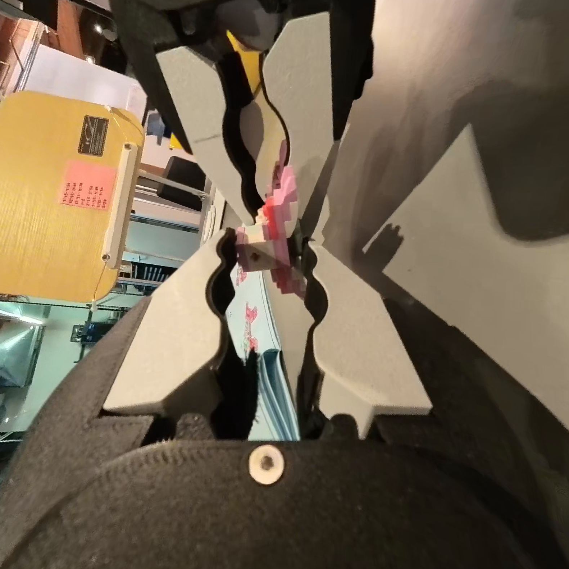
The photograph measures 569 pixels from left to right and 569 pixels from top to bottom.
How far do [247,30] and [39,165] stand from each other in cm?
52.8

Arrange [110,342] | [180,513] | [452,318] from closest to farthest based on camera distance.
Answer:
[180,513] < [110,342] < [452,318]

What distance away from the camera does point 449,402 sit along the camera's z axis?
68 mm

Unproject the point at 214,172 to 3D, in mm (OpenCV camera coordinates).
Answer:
(-34, -55, 134)

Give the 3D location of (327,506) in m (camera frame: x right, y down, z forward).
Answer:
(0.006, 0.034, 0.048)

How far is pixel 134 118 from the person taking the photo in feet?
1.57

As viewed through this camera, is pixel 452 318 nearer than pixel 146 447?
No

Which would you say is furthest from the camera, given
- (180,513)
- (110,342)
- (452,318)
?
(452,318)

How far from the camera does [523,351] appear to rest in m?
0.10

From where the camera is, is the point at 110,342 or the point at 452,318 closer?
the point at 110,342

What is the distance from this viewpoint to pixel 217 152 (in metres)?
0.13

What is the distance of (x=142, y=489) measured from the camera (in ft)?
0.16

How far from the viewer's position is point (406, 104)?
0.15 m

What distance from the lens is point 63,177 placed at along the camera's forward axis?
45.5 centimetres

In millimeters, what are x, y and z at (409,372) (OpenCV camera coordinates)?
(30, 21, 74)

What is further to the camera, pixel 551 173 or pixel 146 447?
pixel 551 173

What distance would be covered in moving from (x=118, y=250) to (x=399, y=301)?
47.3cm

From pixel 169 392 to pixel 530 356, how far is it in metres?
0.10

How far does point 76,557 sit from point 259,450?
2.9 cm

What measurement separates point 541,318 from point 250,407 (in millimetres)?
188

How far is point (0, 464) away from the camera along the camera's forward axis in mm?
4880

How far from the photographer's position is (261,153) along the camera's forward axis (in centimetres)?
34.4
